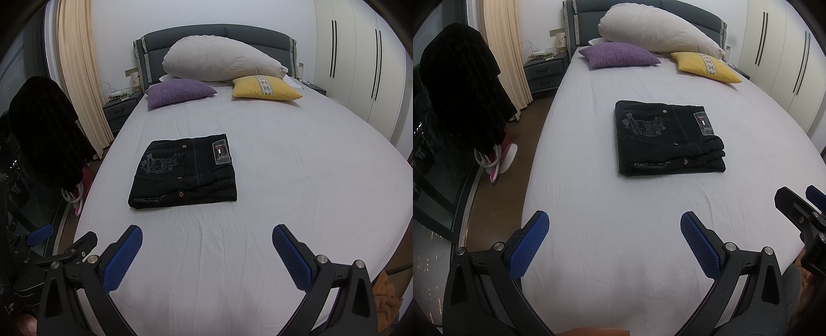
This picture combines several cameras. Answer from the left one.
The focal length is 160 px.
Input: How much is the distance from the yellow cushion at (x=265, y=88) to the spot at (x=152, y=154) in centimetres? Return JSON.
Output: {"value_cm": 81.5}
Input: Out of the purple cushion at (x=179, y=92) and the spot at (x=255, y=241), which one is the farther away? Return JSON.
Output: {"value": "purple cushion at (x=179, y=92)"}
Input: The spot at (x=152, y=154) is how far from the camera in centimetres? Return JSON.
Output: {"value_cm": 45.1}
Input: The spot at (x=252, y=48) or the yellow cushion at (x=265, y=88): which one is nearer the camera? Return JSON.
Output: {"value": "yellow cushion at (x=265, y=88)"}
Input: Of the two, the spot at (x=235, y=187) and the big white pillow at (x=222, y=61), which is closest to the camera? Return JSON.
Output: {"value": "spot at (x=235, y=187)"}
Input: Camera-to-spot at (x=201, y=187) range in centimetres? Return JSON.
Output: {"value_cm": 36.1}
